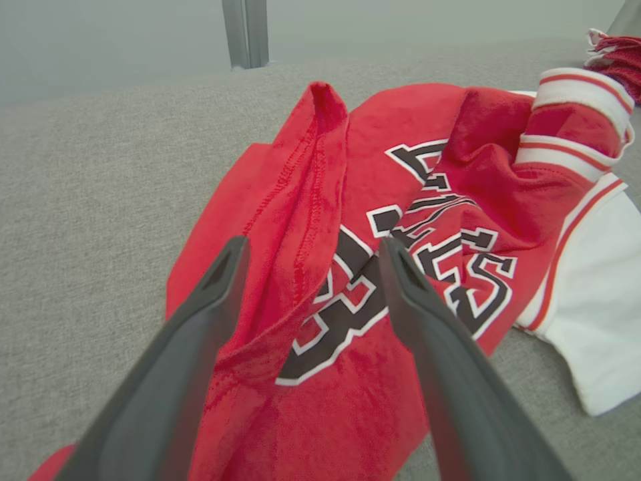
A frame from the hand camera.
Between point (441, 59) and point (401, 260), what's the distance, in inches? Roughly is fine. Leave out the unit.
15
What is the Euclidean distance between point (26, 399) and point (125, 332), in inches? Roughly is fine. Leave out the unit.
2
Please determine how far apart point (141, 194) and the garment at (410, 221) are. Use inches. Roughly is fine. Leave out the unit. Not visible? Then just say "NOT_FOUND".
7
